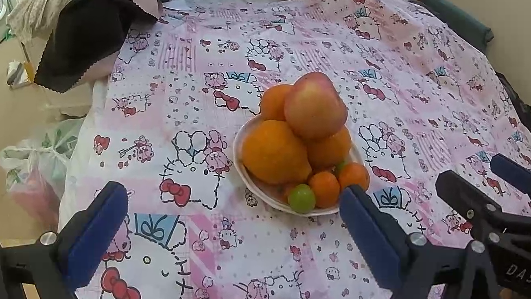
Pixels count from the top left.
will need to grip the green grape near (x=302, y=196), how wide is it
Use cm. 3.1 cm
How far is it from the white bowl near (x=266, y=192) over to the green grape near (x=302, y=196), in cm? 5.4 cm
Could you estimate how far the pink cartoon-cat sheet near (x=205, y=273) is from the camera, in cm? 22.4 cm
